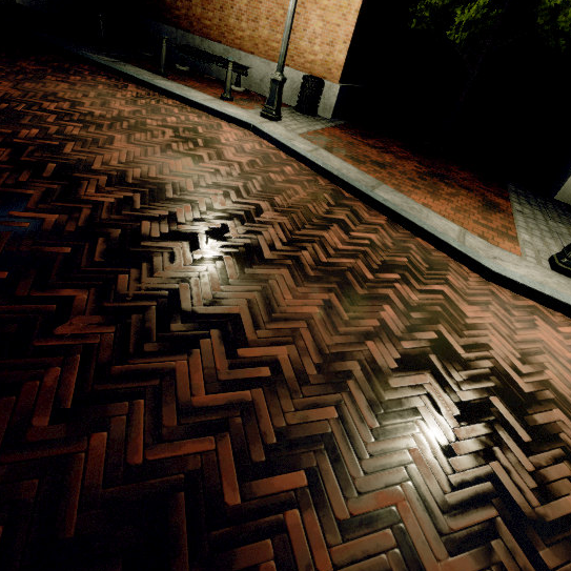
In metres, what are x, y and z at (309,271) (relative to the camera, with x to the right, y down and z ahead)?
(0.24, -0.14, 3.33)

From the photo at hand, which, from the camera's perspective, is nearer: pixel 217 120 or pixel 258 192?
pixel 258 192

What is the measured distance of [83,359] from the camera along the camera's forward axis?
6.66 feet

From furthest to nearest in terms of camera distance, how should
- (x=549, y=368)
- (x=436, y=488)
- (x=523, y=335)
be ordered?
(x=523, y=335) > (x=549, y=368) > (x=436, y=488)

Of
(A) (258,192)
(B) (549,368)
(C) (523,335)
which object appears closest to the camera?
(B) (549,368)

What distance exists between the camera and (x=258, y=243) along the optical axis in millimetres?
3520

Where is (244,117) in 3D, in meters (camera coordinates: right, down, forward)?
(-0.85, -3.52, 7.02)

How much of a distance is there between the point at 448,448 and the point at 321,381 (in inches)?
35.2

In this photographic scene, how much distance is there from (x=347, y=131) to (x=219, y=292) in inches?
291

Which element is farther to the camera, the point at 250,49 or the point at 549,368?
the point at 250,49

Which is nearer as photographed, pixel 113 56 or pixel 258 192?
pixel 258 192

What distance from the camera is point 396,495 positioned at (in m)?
1.82

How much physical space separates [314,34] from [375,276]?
813 cm

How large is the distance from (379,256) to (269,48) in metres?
8.33

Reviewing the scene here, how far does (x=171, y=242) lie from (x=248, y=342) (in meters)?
1.36

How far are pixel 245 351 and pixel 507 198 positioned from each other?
24.4ft

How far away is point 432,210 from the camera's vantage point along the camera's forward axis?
533 centimetres

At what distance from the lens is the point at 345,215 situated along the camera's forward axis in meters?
4.65

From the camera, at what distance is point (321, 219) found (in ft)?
14.3

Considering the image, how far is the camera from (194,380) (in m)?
2.09

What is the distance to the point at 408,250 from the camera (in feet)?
13.9

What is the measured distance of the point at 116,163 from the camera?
4194 millimetres

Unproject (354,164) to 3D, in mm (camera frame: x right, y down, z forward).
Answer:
(1325, -2301, 6346)
